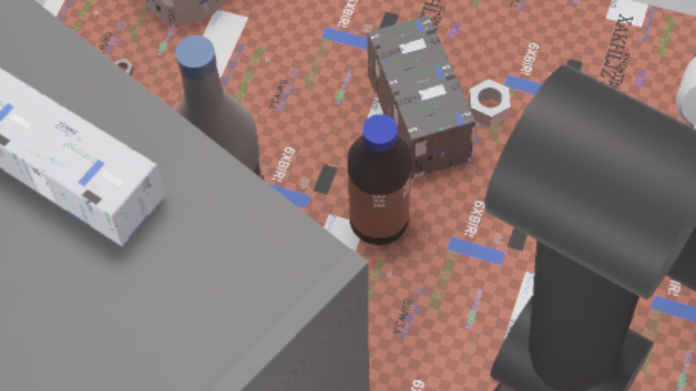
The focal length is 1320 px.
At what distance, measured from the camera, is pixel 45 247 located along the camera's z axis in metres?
0.784

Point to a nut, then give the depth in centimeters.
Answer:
(489, 92), 133.6 centimeters

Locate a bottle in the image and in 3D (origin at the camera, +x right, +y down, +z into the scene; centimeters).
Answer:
(379, 183), at (2.8, -1.1, 116.6)

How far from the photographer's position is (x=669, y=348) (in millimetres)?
1208

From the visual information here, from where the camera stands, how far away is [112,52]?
1.383m

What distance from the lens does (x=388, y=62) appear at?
1.281 meters

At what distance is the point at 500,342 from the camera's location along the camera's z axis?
47.77 inches

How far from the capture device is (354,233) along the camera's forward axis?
127.1cm
